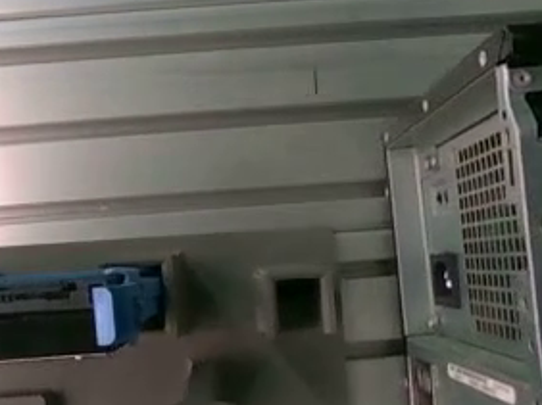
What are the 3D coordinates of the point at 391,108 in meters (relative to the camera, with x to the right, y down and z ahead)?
(0.060, -0.047, 0.385)

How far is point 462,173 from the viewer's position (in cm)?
31.0

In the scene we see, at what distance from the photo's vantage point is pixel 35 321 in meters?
0.22

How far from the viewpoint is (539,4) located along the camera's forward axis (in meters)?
0.39

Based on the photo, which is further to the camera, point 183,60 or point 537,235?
point 183,60

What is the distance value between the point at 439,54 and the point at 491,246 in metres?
0.14

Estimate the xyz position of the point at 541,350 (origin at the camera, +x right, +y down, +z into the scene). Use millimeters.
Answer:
(73, 40, 208)

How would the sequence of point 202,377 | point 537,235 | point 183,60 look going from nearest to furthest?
point 537,235 → point 202,377 → point 183,60

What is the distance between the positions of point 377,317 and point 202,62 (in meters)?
0.15

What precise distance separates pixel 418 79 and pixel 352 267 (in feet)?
0.33

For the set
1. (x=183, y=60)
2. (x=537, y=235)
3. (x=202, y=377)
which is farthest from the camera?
(x=183, y=60)

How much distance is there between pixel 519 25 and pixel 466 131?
90 mm

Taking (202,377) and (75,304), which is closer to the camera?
(75,304)

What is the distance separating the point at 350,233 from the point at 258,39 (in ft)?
0.35

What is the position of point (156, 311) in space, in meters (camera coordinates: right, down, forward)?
(-0.049, 0.047, 0.322)

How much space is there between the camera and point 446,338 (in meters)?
0.34

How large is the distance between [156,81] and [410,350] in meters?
0.18

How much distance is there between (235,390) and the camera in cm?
36.4

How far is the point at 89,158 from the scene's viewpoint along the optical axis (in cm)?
37.5

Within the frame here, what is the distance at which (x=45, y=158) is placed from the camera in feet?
1.23

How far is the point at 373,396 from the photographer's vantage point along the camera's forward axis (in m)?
0.37

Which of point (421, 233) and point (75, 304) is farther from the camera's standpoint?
point (421, 233)

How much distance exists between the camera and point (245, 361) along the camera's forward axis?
36.5cm
